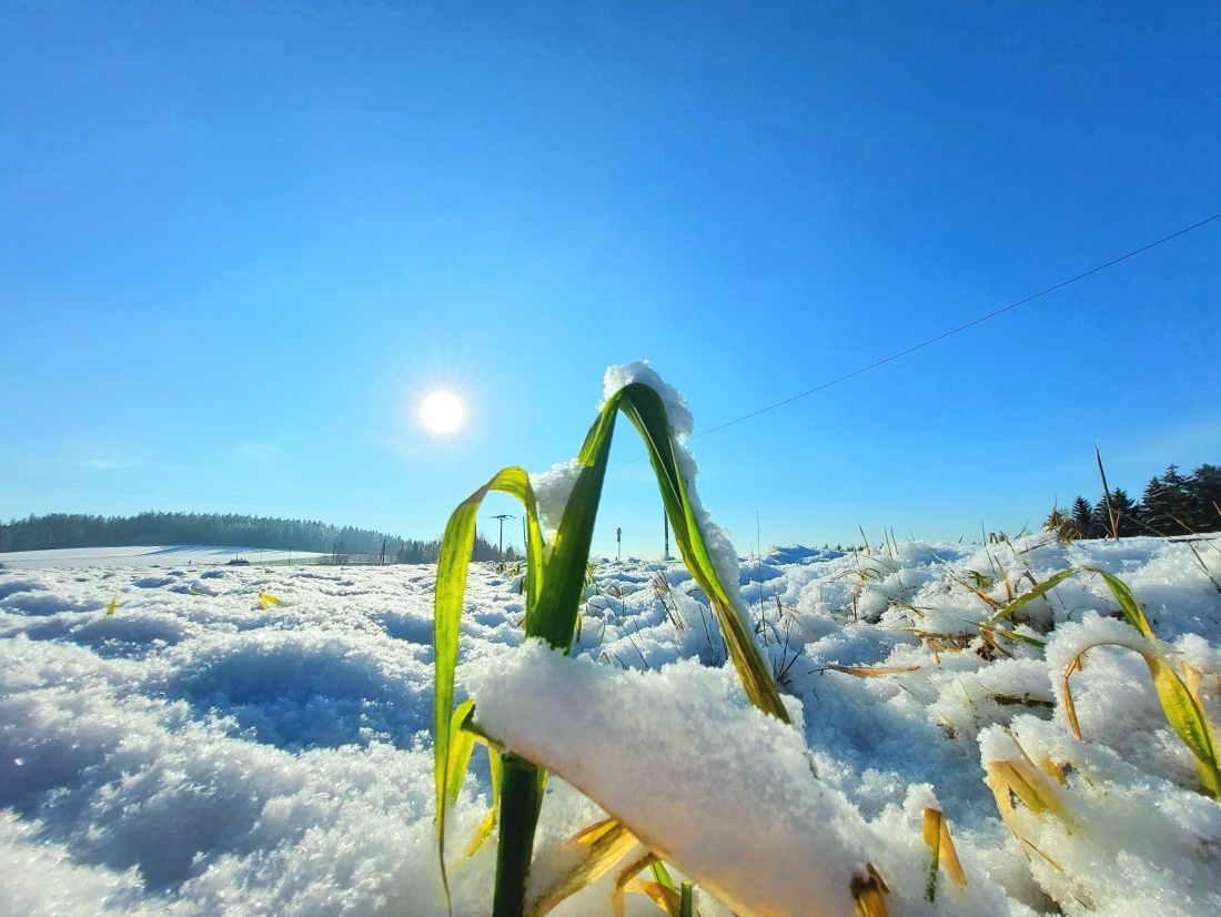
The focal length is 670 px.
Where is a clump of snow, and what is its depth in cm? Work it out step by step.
Position in the image: (685, 467)
Endpoints: (634, 363), (748, 622)
Apparent span = √((748 - 634)² + (622 - 363)²) = 283 px
Physical span ≈ 8.0 cm
Distance from the camera = focal length · physical span / apparent span = 670 · 8.0 / 283 = 18.9 cm
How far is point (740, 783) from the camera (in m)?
0.139
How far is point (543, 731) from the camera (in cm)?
14.1
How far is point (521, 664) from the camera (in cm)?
15.1
